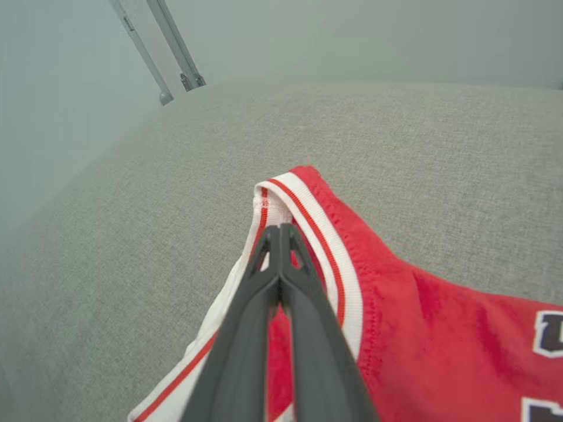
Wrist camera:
Input: Let me know the depth of the point at column 94, row 86. Round it.
Output: approx. 25 inches
Input: dist the point at column 94, row 86 to the point at column 480, row 218? Round it.
Output: approx. 31 inches
Input: What is the Euclidean distance between the point at column 430, row 176 and the point at column 444, row 27? Round it.
Output: approx. 17 inches
Input: distance camera the point at column 308, row 145
Round it.
Output: approx. 11 inches
Input: ok so the point at column 480, row 218 and the point at column 444, row 27, which one is further away from the camera in this shot
Output: the point at column 444, row 27
Input: what depth is the point at column 430, row 176 at
Round it.
Output: approx. 8 inches
Input: Give the depth of the point at column 502, row 241 relative to the camera. Round it.
Output: approx. 7 inches
